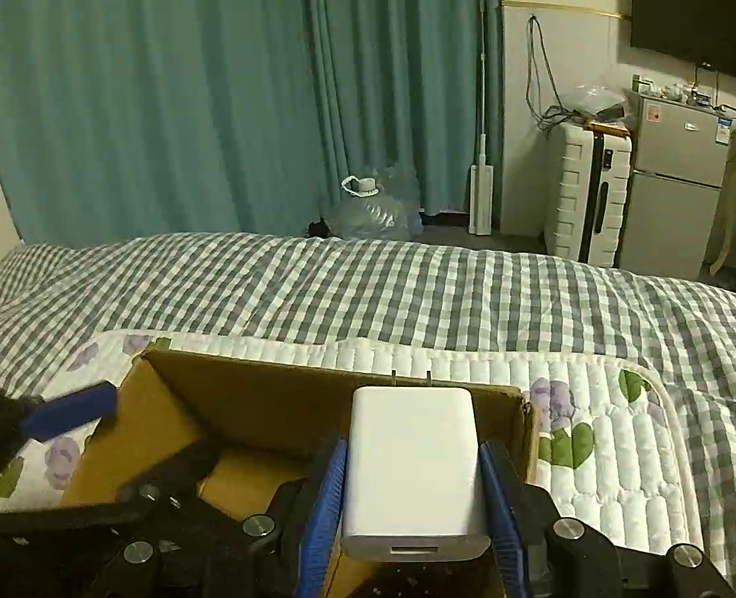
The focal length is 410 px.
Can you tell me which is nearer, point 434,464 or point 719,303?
point 434,464

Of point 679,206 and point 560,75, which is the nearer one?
point 679,206

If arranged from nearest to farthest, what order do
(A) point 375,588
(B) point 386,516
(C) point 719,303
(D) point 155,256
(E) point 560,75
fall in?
(B) point 386,516 → (A) point 375,588 → (C) point 719,303 → (D) point 155,256 → (E) point 560,75

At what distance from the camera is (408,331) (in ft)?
1.108

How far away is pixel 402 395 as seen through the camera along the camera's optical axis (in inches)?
4.77

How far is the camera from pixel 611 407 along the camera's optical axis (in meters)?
0.238

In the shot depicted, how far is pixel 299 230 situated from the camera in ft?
6.434

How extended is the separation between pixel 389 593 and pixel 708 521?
187 mm

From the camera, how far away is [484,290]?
0.357 meters

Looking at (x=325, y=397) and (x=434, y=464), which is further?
(x=325, y=397)

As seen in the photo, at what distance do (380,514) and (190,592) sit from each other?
0.170ft

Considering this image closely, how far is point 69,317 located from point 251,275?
240mm

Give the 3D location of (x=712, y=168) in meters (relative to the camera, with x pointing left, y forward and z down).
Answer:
(-1.267, 1.098, -0.544)

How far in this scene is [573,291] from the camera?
34.2 cm

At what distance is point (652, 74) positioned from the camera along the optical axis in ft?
4.166

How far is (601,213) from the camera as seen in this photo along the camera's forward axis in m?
1.358

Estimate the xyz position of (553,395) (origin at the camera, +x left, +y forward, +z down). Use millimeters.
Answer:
(-128, 260, 66)

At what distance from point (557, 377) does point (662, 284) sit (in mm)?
200

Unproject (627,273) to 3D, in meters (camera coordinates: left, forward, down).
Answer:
(-0.270, 0.373, -0.033)

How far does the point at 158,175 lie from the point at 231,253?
0.892 metres

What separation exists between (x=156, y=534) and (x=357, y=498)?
0.211ft

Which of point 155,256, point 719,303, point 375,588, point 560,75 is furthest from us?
point 560,75

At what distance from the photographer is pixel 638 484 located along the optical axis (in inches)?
7.41
